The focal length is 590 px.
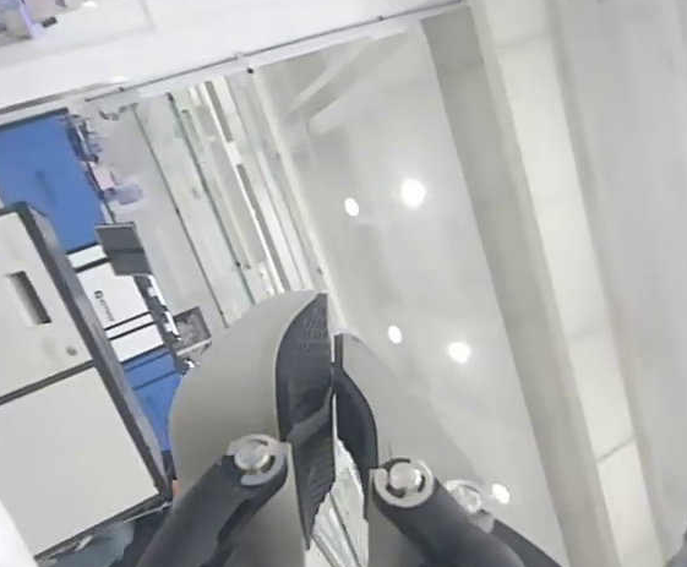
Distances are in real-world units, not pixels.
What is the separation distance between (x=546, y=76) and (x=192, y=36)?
2421mm

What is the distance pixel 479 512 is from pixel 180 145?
5538mm

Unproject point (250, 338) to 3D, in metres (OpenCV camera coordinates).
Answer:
(-0.019, 0.012, 0.113)

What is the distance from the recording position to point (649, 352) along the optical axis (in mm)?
3610

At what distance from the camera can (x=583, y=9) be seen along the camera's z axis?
11.292 ft

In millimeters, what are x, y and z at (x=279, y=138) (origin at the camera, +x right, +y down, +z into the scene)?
(-620, -1376, 5495)

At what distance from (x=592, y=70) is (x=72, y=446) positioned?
3.494 metres

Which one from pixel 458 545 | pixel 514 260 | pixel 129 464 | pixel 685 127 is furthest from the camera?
pixel 514 260

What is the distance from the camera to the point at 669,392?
11.648 feet

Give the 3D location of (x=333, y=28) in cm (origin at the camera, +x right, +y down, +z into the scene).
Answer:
(-7.3, -180.5, 414.9)

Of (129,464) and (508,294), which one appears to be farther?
(508,294)

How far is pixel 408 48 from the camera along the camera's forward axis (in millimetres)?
4273

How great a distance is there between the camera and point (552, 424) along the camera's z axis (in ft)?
13.859

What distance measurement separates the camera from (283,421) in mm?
101

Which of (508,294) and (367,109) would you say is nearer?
(508,294)

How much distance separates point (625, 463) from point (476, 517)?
14.662 ft

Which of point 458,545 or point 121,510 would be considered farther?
point 121,510

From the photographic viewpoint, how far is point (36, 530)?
1218 mm

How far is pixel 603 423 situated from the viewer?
3799 millimetres

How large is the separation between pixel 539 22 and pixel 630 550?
12.047 feet

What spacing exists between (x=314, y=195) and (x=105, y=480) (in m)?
4.735

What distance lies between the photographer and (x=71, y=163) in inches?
180.17

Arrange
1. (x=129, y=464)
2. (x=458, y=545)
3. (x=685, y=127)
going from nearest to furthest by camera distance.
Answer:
(x=458, y=545)
(x=129, y=464)
(x=685, y=127)
